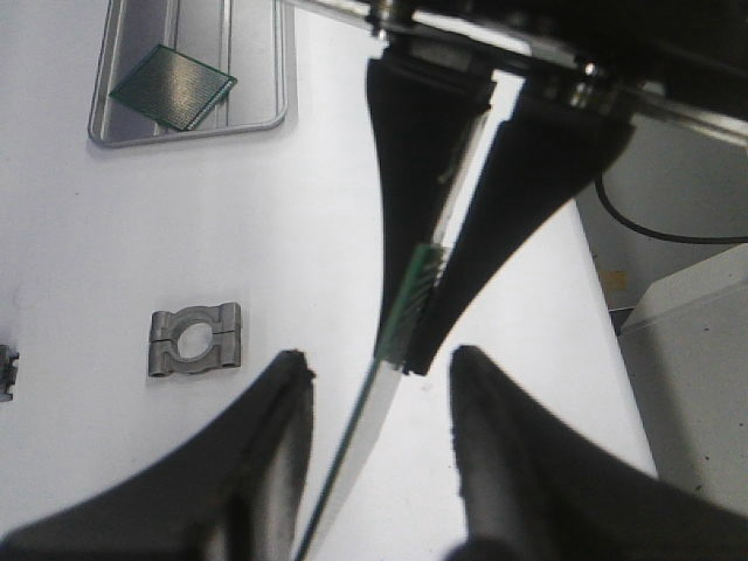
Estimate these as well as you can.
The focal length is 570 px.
Need to align with the board near (410,297): what's my horizontal and vertical correction in m?
right 0.009 and up 0.017

camera to the board near (410,297) distance pls
Answer in m. Leave out the unit.
0.131

Is the clamp block near (196,341) to the gripper's left or to its right?
left

